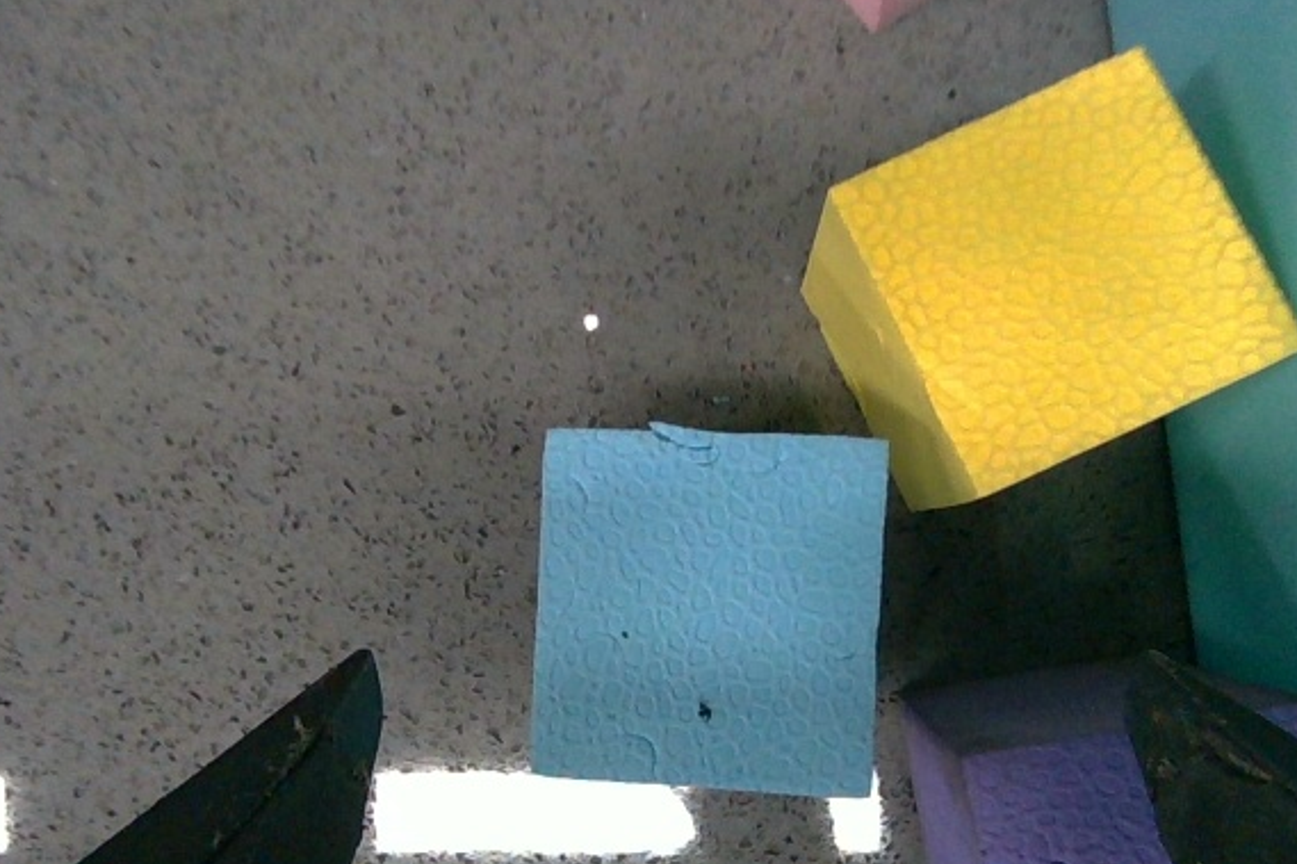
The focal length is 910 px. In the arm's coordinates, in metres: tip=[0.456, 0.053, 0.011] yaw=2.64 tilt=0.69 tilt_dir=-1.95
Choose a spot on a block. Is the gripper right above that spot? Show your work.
Block: pixel (1042, 279)
Going straight down, the gripper lands at: (737, 655)
Offset right in the picture ≈ 0.050 m
Offset up in the picture ≈ 0.061 m
Picture right, in the arm's axes = (cos(yaw), sin(yaw)) = (cos(2.64), sin(2.64)) = (-0.877, 0.481)
Picture up, in the arm's axes = (-sin(yaw), cos(yaw)) = (-0.481, -0.877)
Move = offset right · picture right + offset up · picture up = 0.050 · (-0.877, 0.481) + 0.061 · (-0.481, -0.877) = (-0.073, -0.029) m
Target = tip + move = (0.456, 0.053) + (-0.073, -0.029) = (0.383, 0.024) m
Length of the move = √((-0.073)² + (-0.029)²) = 0.079 m
Lined up (within 0.02 m)? 0.079 ≥ 0.02, so no
